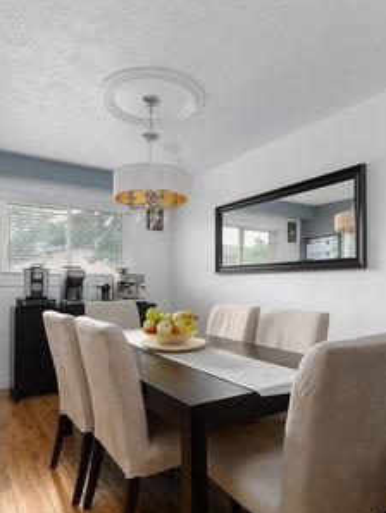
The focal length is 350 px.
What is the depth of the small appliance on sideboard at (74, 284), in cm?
356.2
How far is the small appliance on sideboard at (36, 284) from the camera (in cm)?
338.9
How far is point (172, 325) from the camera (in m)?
1.965
